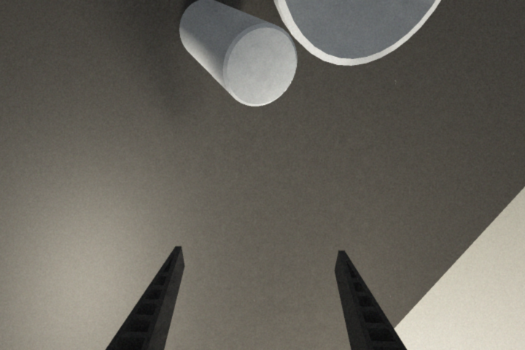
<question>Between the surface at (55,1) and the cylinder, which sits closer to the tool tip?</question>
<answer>the cylinder</answer>
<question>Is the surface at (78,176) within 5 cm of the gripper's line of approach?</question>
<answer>nope</answer>
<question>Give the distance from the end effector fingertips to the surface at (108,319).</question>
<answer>about 14.2 cm</answer>
